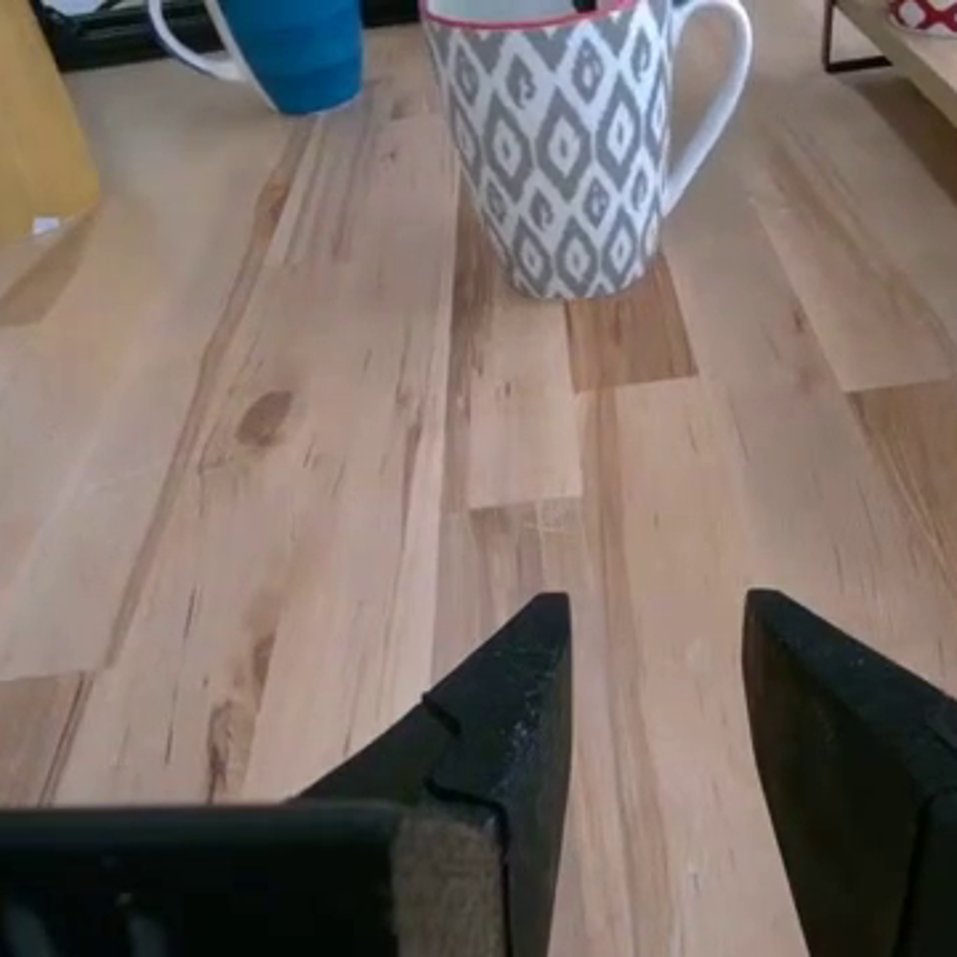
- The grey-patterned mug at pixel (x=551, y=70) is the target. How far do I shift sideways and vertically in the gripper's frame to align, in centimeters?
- 2.1cm to the left, 8.2cm up.
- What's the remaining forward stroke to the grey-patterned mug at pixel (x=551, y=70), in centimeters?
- About 20.2cm.
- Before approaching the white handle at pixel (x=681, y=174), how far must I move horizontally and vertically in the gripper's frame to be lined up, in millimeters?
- 29mm to the right, 50mm up.
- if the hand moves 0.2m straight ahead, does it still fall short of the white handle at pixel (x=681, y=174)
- Yes.
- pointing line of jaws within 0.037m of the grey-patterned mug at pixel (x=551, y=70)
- No.
